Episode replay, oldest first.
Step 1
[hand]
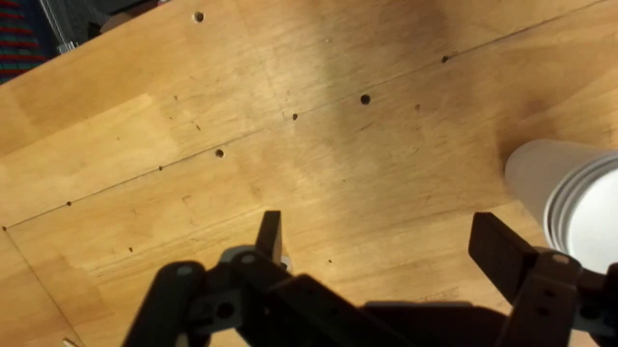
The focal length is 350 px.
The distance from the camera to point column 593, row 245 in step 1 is 215 mm.
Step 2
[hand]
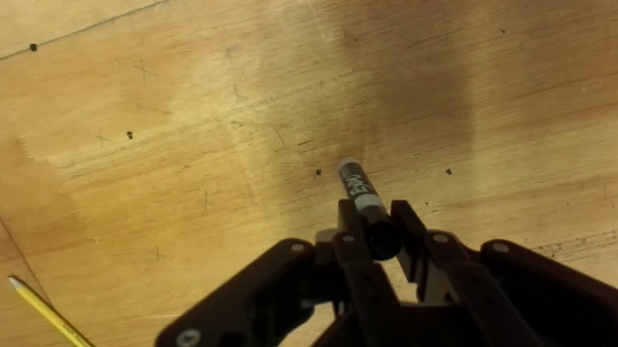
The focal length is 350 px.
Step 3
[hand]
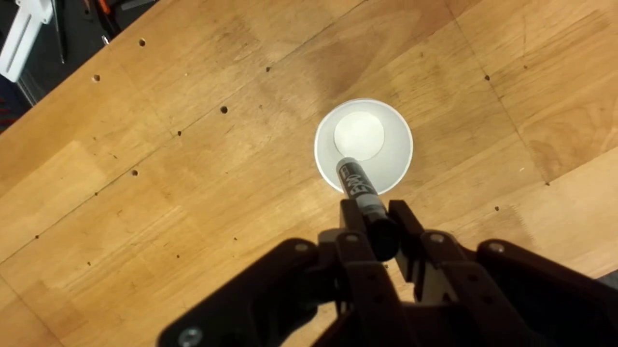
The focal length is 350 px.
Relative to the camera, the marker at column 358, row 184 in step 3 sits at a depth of 201 mm.
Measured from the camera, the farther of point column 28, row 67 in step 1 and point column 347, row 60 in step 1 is point column 28, row 67 in step 1.
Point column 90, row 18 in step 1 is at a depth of 1192 mm.
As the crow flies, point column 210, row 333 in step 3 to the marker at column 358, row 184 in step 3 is 132 mm.
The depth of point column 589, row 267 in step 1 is 219 mm.
